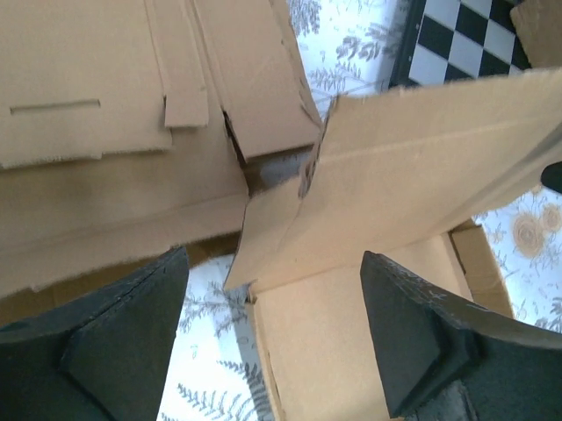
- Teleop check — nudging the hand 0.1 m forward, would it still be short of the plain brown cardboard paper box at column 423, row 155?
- nope
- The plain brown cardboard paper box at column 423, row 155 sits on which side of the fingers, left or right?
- right
